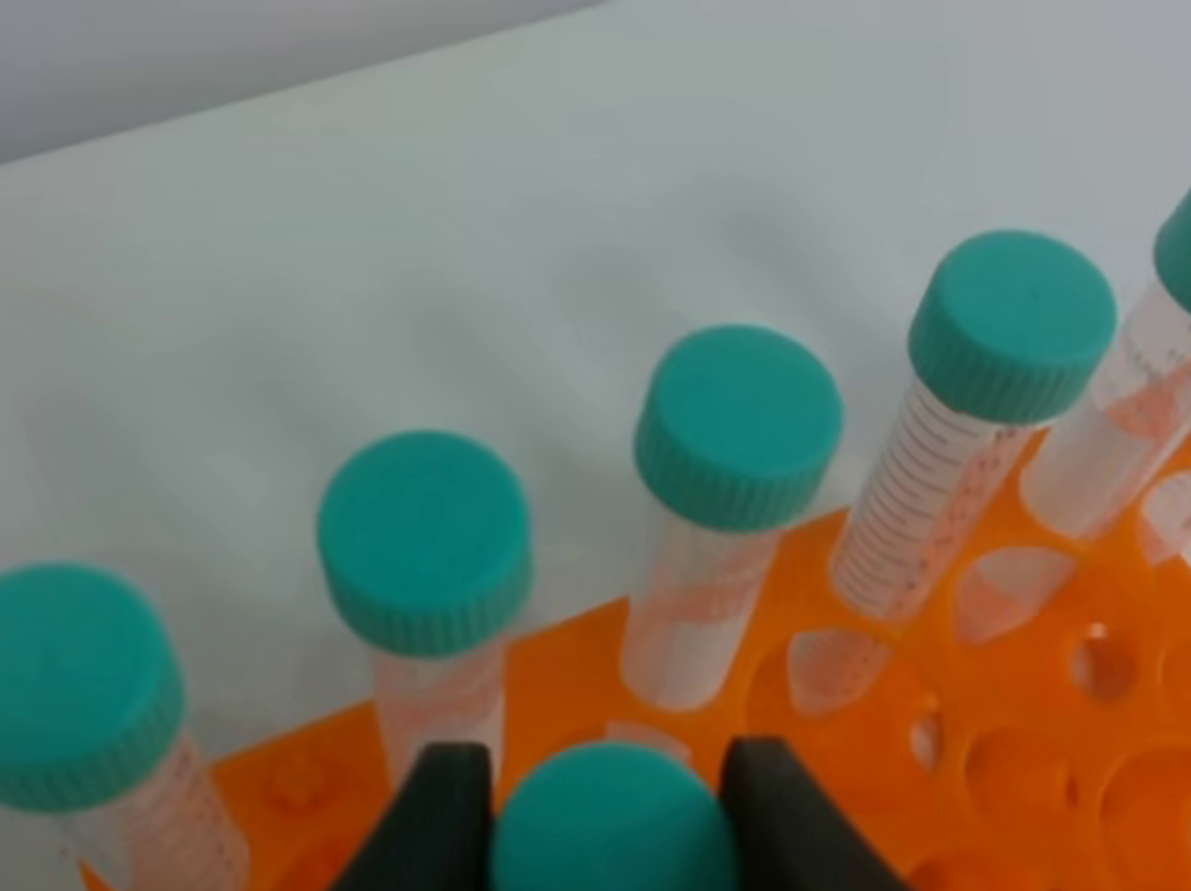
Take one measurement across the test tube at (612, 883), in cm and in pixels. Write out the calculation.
True span ≈ 2.0 cm
Edge pixels: (490, 883), (738, 883)
Span in pixels = 738 − 490 = 248 px
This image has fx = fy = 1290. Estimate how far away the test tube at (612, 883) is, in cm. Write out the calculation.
Depth = focal length × true span / span in pixels = 1290 × 2.0 / 248 = 10.4 cm
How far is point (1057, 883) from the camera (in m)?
0.179
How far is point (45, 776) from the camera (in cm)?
11.3
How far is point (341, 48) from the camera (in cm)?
32.7
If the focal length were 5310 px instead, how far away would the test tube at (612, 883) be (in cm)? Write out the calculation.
Depth = focal length × true span / span in pixels = 5310 × 2.0 / 248 = 42.8 cm
